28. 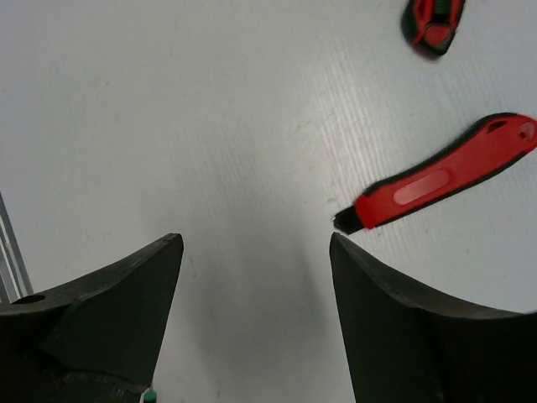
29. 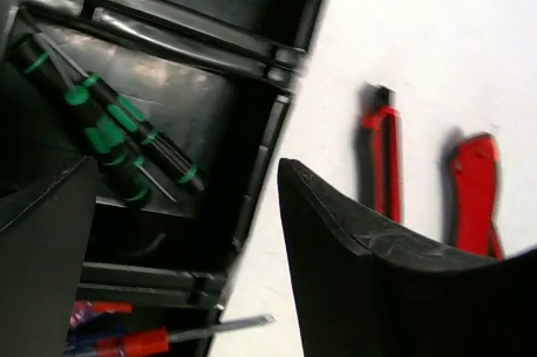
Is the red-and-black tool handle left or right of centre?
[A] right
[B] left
A
